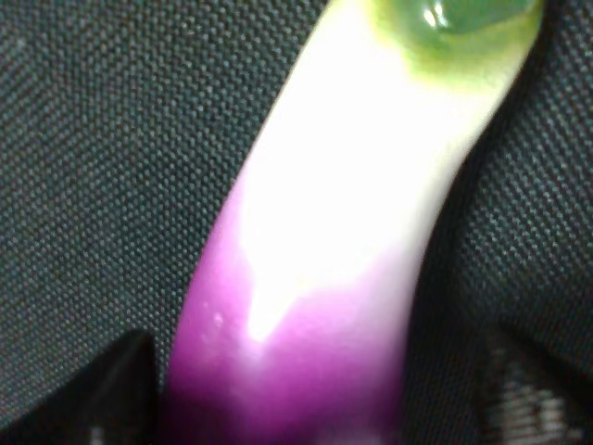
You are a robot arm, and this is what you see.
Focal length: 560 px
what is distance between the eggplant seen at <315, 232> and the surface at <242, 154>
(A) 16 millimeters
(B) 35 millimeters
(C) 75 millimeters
B
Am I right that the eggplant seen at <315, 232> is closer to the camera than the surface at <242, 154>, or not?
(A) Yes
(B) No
A
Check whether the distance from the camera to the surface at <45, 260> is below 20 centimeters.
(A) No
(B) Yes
B
